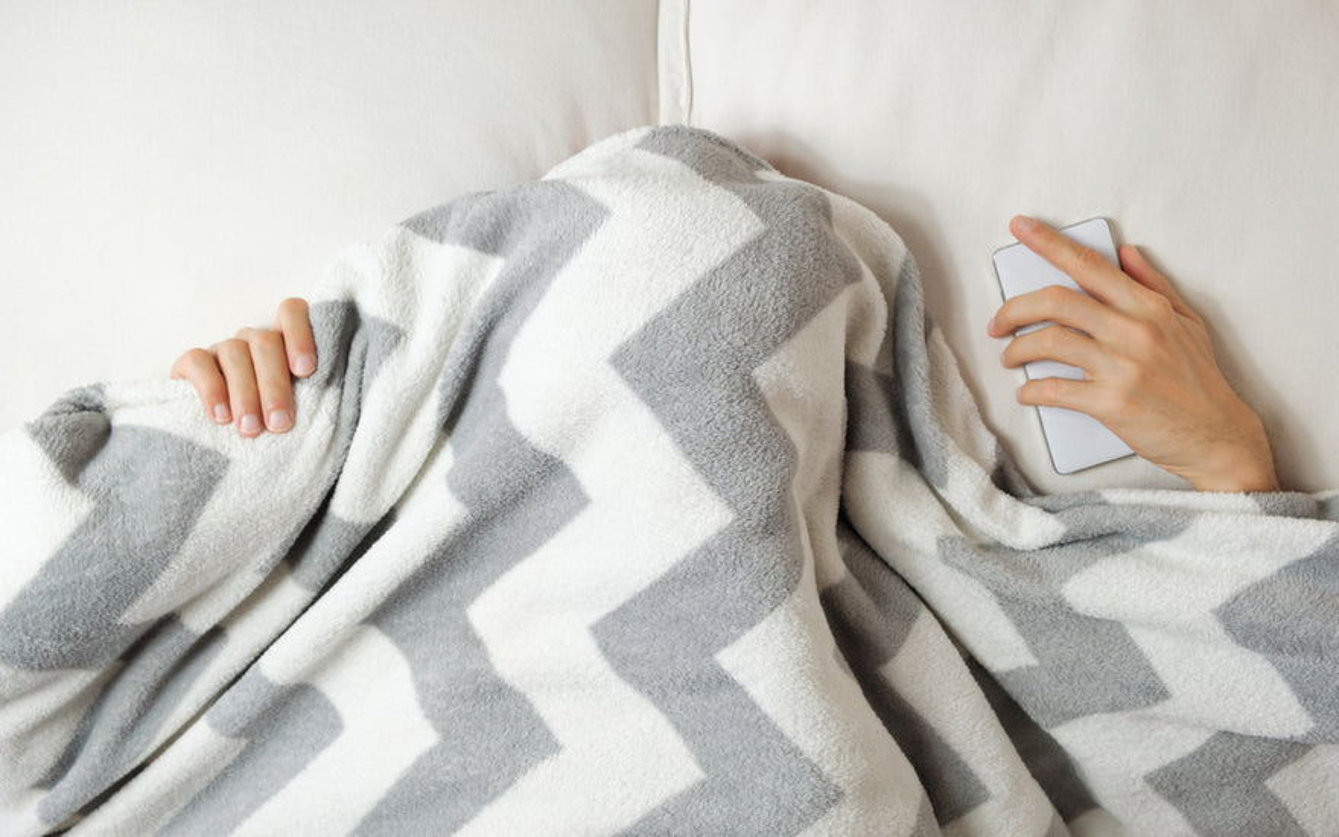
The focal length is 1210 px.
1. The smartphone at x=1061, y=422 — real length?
14.0 centimeters
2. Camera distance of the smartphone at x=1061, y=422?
71.3 centimeters
